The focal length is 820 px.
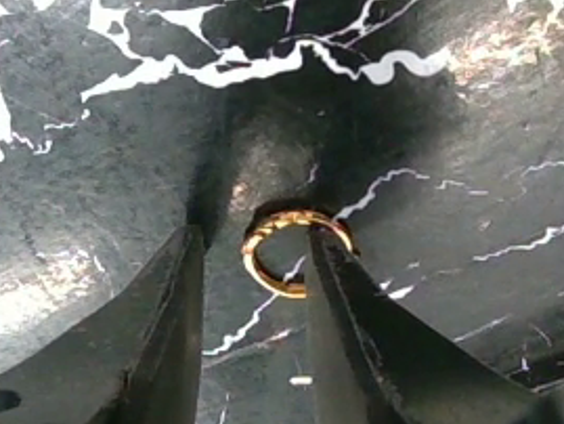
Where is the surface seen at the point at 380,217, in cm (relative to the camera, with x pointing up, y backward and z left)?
(-0.1, -14.8, -1.7)

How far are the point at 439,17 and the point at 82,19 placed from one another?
5.5 cm

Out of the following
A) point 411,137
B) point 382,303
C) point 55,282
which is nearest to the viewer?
point 382,303

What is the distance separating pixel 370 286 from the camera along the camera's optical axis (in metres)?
0.11

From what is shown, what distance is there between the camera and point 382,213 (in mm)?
147

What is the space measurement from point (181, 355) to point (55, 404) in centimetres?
4.3

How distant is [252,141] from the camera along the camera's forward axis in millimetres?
139

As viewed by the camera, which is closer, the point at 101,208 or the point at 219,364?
the point at 101,208

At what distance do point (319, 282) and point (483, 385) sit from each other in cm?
4.6

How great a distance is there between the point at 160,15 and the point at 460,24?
0.05 m

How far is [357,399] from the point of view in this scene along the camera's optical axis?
8.2cm

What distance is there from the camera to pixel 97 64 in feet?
0.43

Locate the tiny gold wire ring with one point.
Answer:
[296, 250]

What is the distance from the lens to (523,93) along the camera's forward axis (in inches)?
5.15

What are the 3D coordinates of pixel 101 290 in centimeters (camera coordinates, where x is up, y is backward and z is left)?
(-1.5, -16.2, 3.5)

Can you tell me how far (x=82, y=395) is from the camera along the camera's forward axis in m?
0.08

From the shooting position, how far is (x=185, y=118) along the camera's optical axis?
13.7 centimetres

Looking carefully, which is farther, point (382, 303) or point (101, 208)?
point (101, 208)
